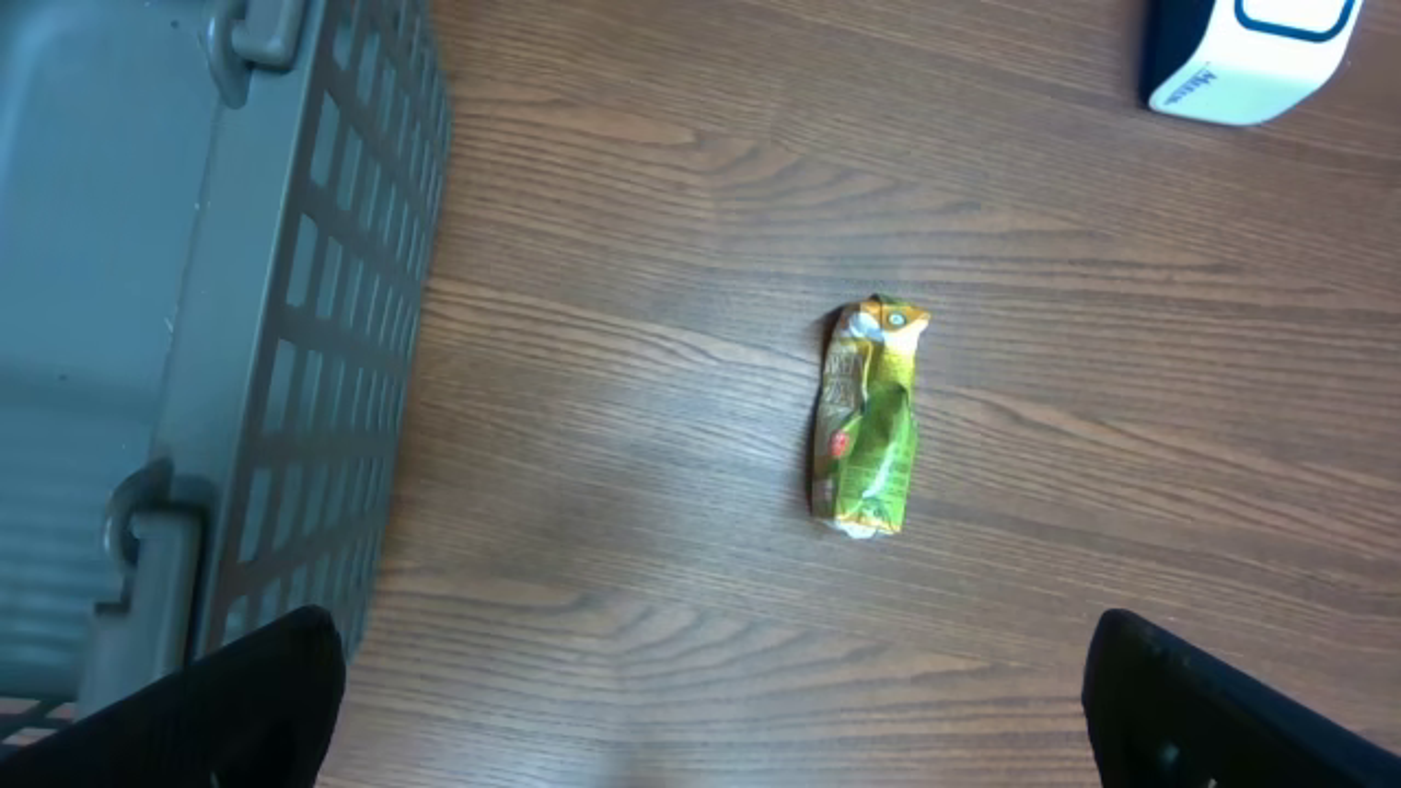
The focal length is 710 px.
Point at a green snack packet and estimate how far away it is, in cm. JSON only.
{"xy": [863, 427], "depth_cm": 39.0}
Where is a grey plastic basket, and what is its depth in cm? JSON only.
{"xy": [215, 250], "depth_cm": 17.2}
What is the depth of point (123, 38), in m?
0.395
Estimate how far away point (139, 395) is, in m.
0.385
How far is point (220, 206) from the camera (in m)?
0.172
